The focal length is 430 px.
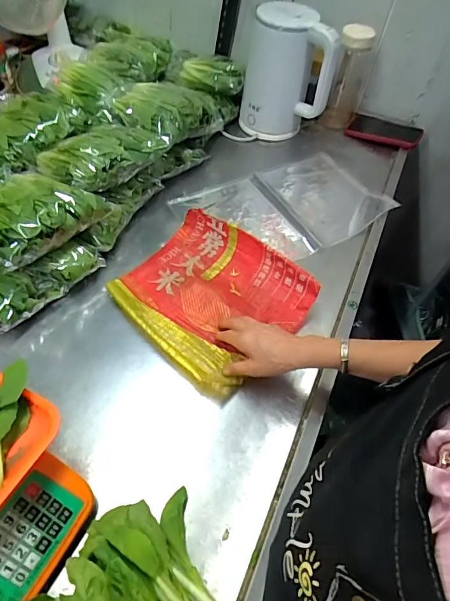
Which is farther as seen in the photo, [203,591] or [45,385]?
[45,385]

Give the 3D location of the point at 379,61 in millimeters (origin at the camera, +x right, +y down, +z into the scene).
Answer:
(344, -531, 967)

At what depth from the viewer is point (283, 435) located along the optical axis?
0.582 meters

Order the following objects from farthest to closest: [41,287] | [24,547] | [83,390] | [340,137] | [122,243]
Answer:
[340,137], [122,243], [41,287], [83,390], [24,547]

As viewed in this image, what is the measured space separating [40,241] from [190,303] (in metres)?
0.245

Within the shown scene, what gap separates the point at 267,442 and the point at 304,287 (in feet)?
0.828

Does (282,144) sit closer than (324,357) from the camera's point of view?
No

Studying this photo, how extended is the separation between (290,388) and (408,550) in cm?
40.9

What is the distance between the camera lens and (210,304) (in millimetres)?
708

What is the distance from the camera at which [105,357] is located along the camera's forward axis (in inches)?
25.61

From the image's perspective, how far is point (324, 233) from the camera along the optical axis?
2.688ft

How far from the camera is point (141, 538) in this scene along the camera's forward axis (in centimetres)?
45.2

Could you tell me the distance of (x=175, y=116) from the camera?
0.807 meters

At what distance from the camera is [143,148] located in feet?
2.429

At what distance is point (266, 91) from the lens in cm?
89.5

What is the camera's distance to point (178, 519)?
0.498 m

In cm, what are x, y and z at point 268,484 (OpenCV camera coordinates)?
(5.6, 23.4, 55.0)

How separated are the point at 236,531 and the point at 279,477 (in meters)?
0.084

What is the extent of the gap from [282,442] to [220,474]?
0.093 metres

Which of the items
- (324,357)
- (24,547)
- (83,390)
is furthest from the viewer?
(83,390)

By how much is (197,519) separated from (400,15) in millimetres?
1000

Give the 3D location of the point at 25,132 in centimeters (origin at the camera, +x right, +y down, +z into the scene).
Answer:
(-35.7, -30.1, 76.9)

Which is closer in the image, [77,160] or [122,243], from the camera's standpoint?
[77,160]
